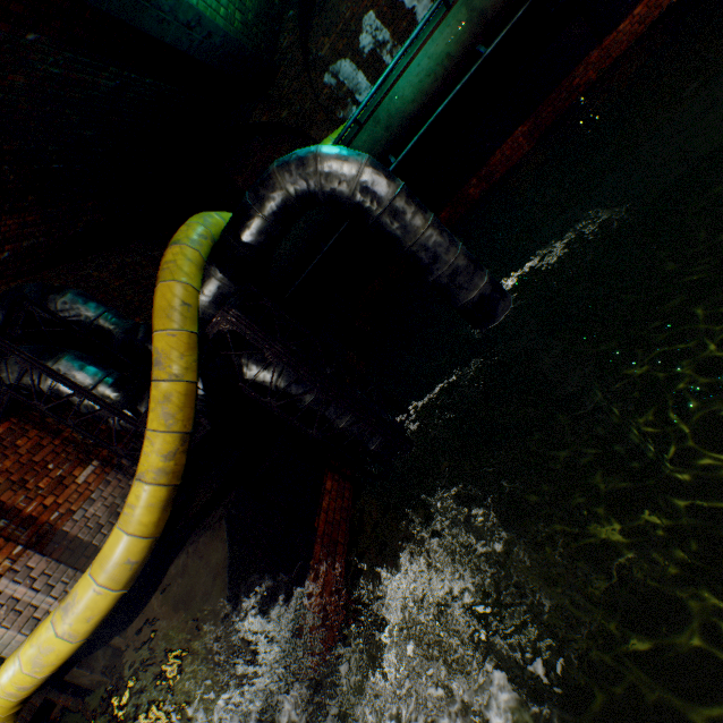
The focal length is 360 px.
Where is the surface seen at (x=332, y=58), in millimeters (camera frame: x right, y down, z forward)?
(-767, -7953, 9502)

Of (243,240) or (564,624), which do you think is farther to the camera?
(564,624)

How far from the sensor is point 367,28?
917 centimetres

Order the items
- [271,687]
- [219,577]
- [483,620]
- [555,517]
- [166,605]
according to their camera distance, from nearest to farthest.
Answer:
[271,687], [219,577], [166,605], [483,620], [555,517]

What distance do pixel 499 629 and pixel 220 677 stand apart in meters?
4.17

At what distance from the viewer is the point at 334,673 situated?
3.13m

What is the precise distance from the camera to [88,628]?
321 centimetres

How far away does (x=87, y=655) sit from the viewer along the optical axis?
3755 mm

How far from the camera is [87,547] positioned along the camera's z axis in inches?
172

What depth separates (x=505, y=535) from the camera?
5203mm

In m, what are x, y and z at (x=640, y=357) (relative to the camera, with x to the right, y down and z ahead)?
(5.75, -0.09, 7.47)

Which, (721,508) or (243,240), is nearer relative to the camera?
(243,240)

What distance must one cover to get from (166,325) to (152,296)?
5.34 m

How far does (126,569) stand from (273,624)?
145cm

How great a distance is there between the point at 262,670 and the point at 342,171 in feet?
15.0

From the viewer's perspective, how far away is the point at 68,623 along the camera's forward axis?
314 cm

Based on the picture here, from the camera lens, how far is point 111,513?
188 inches

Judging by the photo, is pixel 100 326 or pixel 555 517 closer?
pixel 100 326

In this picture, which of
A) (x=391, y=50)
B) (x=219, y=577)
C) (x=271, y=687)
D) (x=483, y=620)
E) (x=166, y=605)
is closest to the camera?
(x=271, y=687)

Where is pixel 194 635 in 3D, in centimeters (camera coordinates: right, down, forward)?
(-136, 222, 294)

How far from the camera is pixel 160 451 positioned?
3.38 m

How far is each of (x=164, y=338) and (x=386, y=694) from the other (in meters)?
3.92

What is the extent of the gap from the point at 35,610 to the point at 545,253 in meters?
11.3
